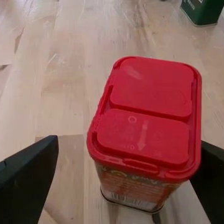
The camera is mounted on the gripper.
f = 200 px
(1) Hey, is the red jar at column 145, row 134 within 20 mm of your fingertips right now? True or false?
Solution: False.
